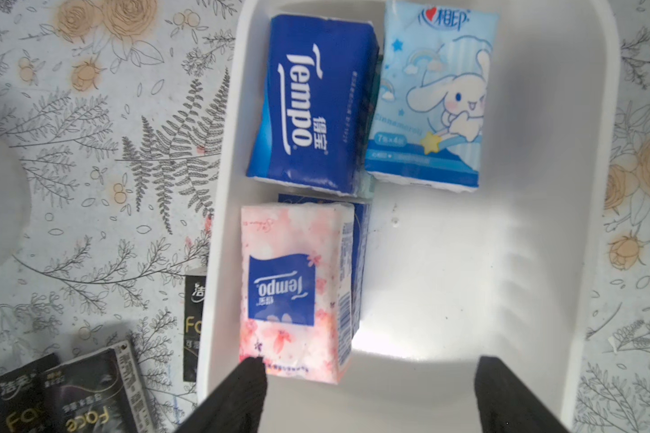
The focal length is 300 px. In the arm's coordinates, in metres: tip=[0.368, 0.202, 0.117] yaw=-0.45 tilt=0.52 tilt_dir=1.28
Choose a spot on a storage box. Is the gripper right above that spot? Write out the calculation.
Storage box: pixel (596, 166)
Going straight down, the gripper lands at: (385, 295)
Offset right in the image ≈ 0.088 m
Offset up in the image ≈ 0.066 m
Image right, in the arm's axes = (cos(yaw), sin(yaw)) = (cos(-0.45), sin(-0.45)) = (0.900, -0.435)
Image up, in the arm's axes = (-sin(yaw), cos(yaw)) = (0.435, 0.900)
Move = offset right × image right + offset up × image up = 0.088 × (0.900, -0.435) + 0.066 × (0.435, 0.900) = (0.108, 0.021) m
Goal = tip + move = (0.368, 0.202) + (0.108, 0.021) = (0.476, 0.223) m
Length of the move = √(0.108² + 0.021²) = 0.110 m
Lined up (within 0.02 m)? 0.110 ≥ 0.02, so no
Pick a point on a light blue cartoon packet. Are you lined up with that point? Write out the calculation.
Light blue cartoon packet: pixel (433, 96)
Going straight down, the gripper lands at: (385, 295)
Offset right in the image ≈ 0.022 m
Offset up in the image ≈ 0.094 m
Image right, in the arm's axes = (cos(yaw), sin(yaw)) = (cos(-0.45), sin(-0.45)) = (0.900, -0.435)
Image up, in the arm's axes = (-sin(yaw), cos(yaw)) = (0.435, 0.900)
Move = offset right × image right + offset up × image up = 0.022 × (0.900, -0.435) + 0.094 × (0.435, 0.900) = (0.061, 0.075) m
Goal = tip + move = (0.368, 0.202) + (0.061, 0.075) = (0.429, 0.277) m
Length of the move = √(0.061² + 0.075²) = 0.097 m
Lined up (within 0.02 m)? 0.097 ≥ 0.02, so no
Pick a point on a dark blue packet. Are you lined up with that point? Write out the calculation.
Dark blue packet: pixel (312, 100)
Going straight down, the gripper lands at: (385, 295)
Offset right in the image ≈ -0.031 m
Offset up in the image ≈ 0.094 m
Image right, in the arm's axes = (cos(yaw), sin(yaw)) = (cos(-0.45), sin(-0.45)) = (0.900, -0.435)
Image up, in the arm's axes = (-sin(yaw), cos(yaw)) = (0.435, 0.900)
Move = offset right × image right + offset up × image up = -0.031 × (0.900, -0.435) + 0.094 × (0.435, 0.900) = (0.013, 0.098) m
Goal = tip + move = (0.368, 0.202) + (0.013, 0.098) = (0.381, 0.300) m
Length of the move = √(0.013² + 0.098²) = 0.099 m
Lined up (within 0.02 m)? 0.099 ≥ 0.02, so no
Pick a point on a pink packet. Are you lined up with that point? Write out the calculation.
Pink packet: pixel (293, 292)
Going straight down, the gripper lands at: (385, 295)
Offset right in the image ≈ -0.038 m
Offset up in the image ≈ 0.015 m
Image right, in the arm's axes = (cos(yaw), sin(yaw)) = (cos(-0.45), sin(-0.45)) = (0.900, -0.435)
Image up, in the arm's axes = (-sin(yaw), cos(yaw)) = (0.435, 0.900)
Move = offset right × image right + offset up × image up = -0.038 × (0.900, -0.435) + 0.015 × (0.435, 0.900) = (-0.028, 0.030) m
Goal = tip + move = (0.368, 0.202) + (-0.028, 0.030) = (0.340, 0.232) m
Length of the move = √((-0.028)² + 0.030²) = 0.041 m
Lined up (within 0.02 m)? 0.041 ≥ 0.02, so no
